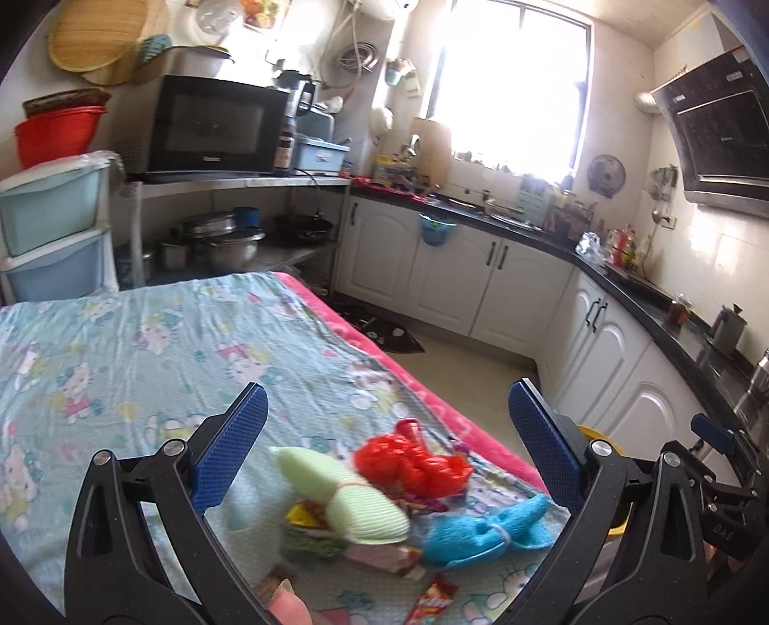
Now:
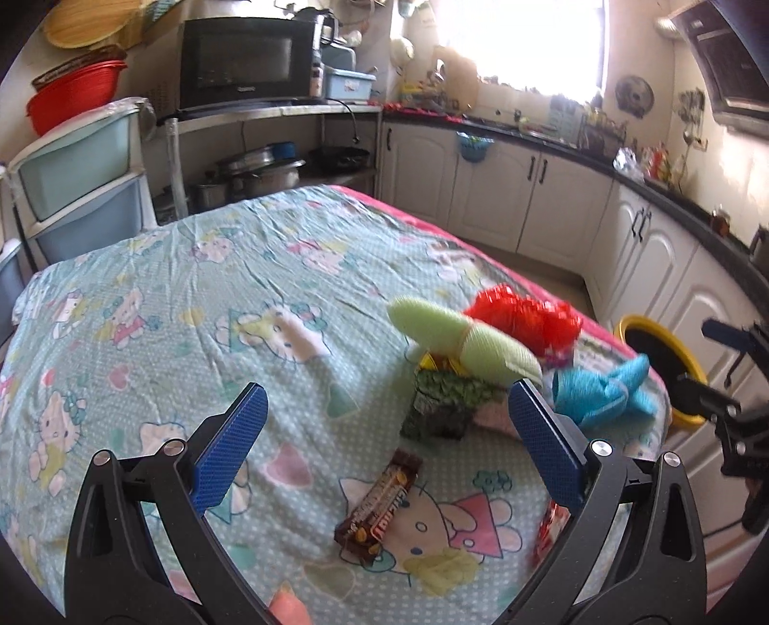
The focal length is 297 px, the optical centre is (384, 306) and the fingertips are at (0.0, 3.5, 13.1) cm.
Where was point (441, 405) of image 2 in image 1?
[299, 549]
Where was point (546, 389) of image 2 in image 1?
[414, 540]
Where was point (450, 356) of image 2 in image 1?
[321, 506]
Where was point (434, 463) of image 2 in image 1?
[307, 579]
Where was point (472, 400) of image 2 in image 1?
[324, 551]
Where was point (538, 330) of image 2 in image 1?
[420, 482]
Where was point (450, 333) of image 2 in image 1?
[320, 490]
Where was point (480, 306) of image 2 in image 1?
[366, 453]
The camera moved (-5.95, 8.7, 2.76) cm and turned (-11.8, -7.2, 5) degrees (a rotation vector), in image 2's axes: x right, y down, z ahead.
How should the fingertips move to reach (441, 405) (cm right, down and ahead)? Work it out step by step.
Same point in image 1: (299, 549)
Lens distortion: too large to triangulate
Depth: about 17.1 cm
Right of the camera: about 3.5 cm
Down from the camera: about 6.0 cm
Offset = (right, down, depth) - fingertips = (3.5, 6.0, 17.1) - (0.0, 3.5, 13.1) = (3.5, 2.5, 4.0) cm
Between the fingers? no
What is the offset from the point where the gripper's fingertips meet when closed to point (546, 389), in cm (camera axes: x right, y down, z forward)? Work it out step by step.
Same point in image 1: (414, 540)
Lens distortion: too large to triangulate
Depth: about 23.6 cm
Right of the camera: about 15.0 cm
Down from the camera: about 7.6 cm
Offset = (right, down, depth) - fingertips = (15.0, 7.6, 23.6) - (0.0, 3.5, 13.1) = (15.0, 4.1, 10.5) cm
Between the fingers? no
